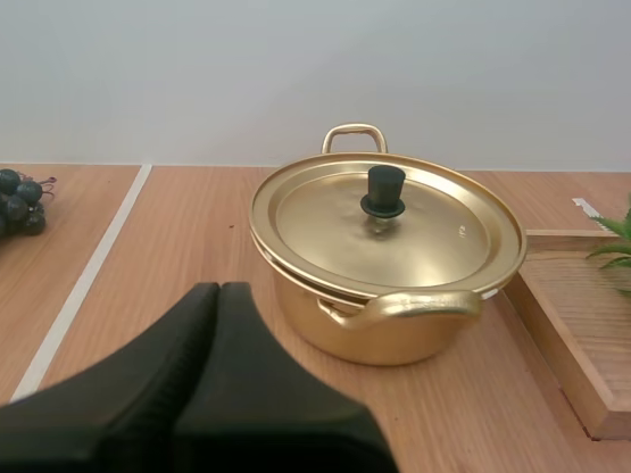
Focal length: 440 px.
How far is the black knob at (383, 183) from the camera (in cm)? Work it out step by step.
Physical size ≈ 3.4 cm
Opposite edges: (383, 165), (383, 218)
Apparent size = 218 − 165 = 53 px
Depth = focal length × physical size / apparent size = 440 × 3.4 / 53 = 28.2 cm
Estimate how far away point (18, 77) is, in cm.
45.1
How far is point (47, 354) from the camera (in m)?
0.278
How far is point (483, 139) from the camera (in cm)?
47.4
